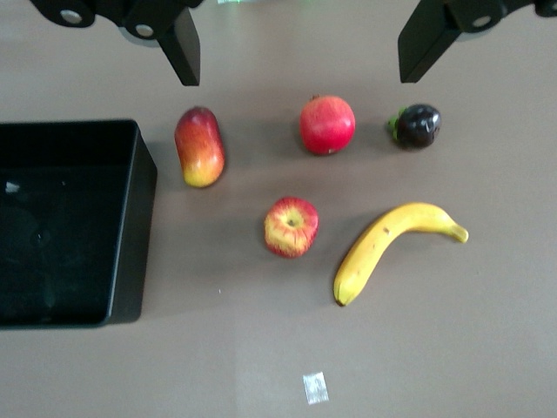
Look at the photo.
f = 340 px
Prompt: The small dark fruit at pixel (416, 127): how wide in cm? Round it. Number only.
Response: 8

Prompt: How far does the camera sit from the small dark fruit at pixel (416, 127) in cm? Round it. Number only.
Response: 47

